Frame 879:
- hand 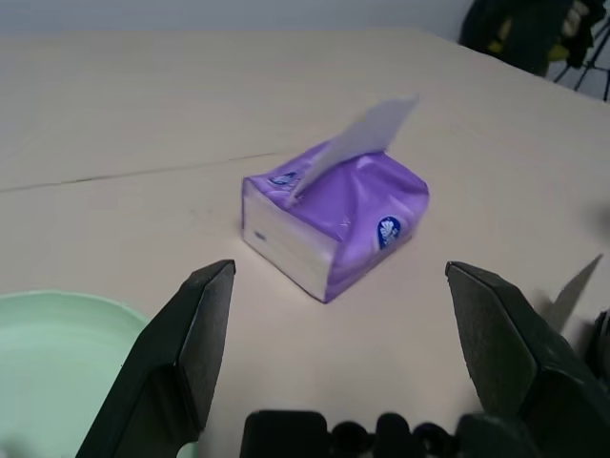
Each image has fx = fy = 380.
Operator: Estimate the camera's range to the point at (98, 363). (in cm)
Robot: 19.3
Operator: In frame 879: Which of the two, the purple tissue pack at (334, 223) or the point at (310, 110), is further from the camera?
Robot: point at (310, 110)
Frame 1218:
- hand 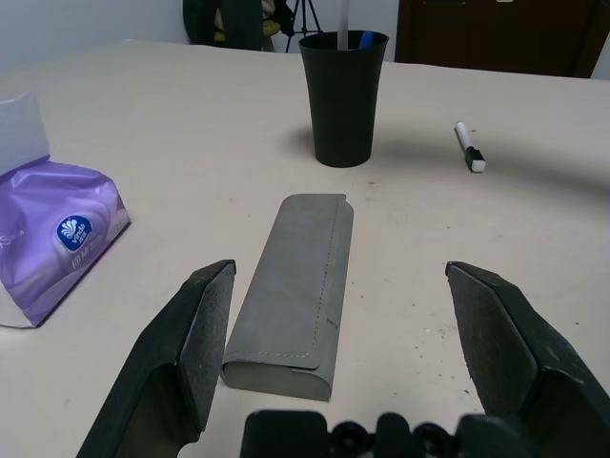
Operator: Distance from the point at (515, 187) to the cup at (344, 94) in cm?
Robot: 17.2
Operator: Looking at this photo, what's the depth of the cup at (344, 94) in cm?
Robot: 33.1
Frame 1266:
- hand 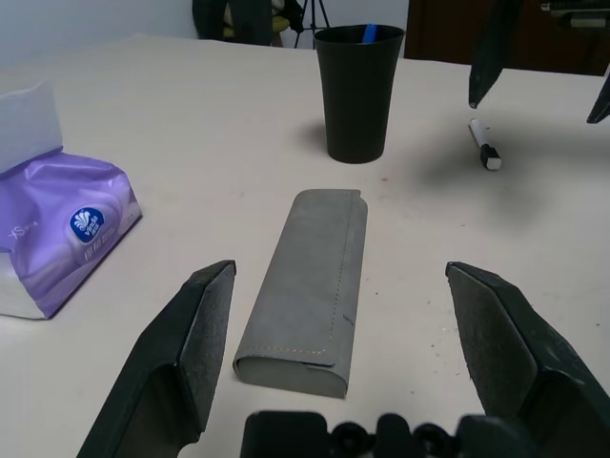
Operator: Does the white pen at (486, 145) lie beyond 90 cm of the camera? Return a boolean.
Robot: False
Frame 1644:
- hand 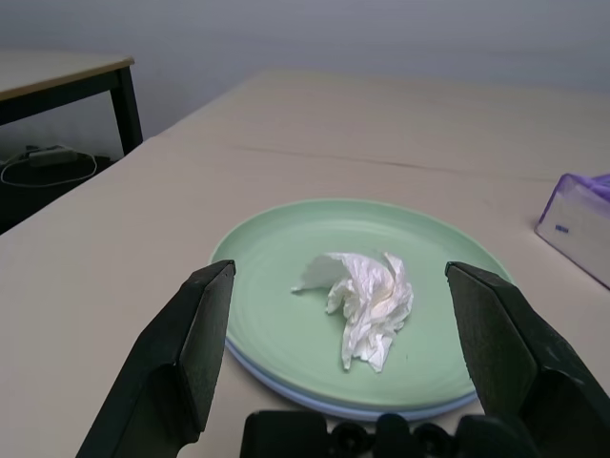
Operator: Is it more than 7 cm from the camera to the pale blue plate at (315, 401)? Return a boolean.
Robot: True
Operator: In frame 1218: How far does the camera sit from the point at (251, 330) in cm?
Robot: 19.4
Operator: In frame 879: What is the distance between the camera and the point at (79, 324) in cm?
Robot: 20.5
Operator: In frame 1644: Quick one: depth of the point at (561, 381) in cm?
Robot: 7.0
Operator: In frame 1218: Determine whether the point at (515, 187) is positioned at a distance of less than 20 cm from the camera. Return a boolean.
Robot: False
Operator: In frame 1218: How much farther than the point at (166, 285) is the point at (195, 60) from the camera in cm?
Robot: 53.5
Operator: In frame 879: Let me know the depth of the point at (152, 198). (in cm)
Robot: 33.8
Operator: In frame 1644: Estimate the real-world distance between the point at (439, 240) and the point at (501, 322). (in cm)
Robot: 19.9
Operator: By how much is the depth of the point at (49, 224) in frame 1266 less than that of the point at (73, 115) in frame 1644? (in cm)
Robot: 147.9
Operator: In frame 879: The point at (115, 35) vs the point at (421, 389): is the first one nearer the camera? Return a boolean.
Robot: False
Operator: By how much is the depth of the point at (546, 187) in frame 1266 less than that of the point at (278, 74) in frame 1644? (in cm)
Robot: 62.0
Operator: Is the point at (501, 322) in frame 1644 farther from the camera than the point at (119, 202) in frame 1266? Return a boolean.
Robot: False
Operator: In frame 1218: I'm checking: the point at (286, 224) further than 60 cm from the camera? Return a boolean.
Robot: False
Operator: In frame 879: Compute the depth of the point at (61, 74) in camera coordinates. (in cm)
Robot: 56.1
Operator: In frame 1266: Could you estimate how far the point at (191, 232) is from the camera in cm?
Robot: 30.5
